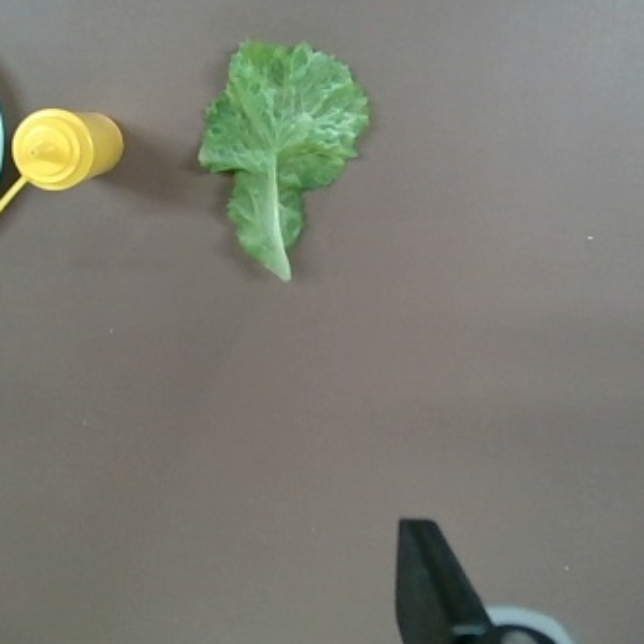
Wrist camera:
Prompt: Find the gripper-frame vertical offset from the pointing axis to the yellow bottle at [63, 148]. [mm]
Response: Shift 94mm up.

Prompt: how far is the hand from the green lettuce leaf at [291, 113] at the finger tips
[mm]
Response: 427mm.

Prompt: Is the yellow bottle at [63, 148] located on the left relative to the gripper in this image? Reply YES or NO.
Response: YES

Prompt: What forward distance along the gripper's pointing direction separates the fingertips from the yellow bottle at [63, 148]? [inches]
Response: 11.0in ahead.

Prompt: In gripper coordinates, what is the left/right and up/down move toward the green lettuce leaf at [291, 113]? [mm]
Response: Move the gripper 57mm right and 124mm up.

